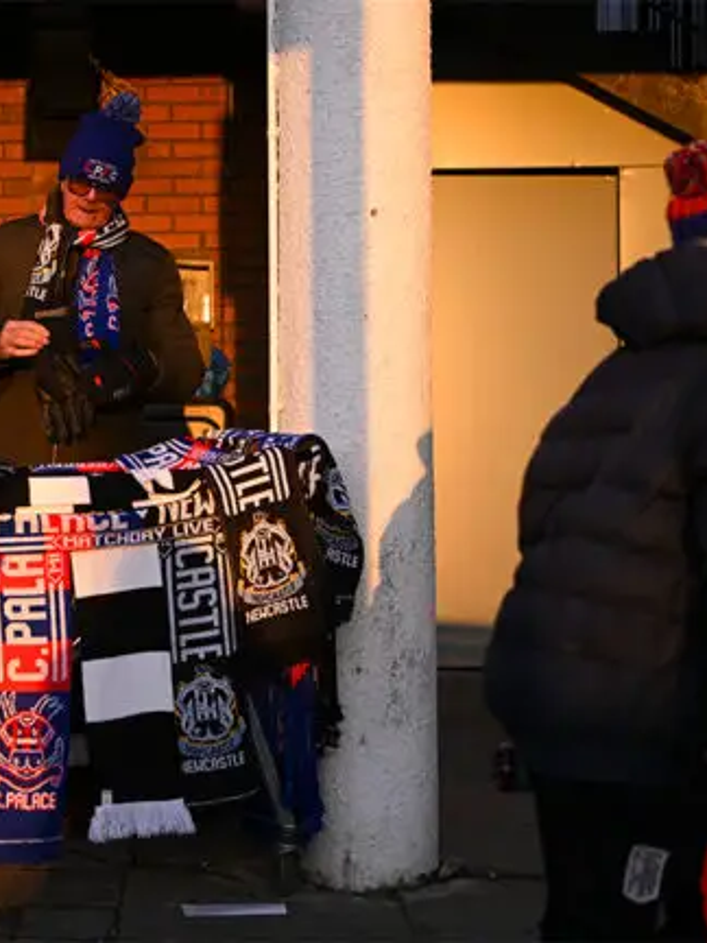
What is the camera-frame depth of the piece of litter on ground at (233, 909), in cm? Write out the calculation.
Opposite edges: (180, 911), (288, 909)
Real size parallel to the image plane ≈ 28.3 cm
Size in pixels = √((288 − 180)² + (911 − 909)²) = 108 px
Focal length ≈ 1960 px
Distance = focal length × real size / size in pixels = 1960 × 28.3 / 108 = 513.6 cm
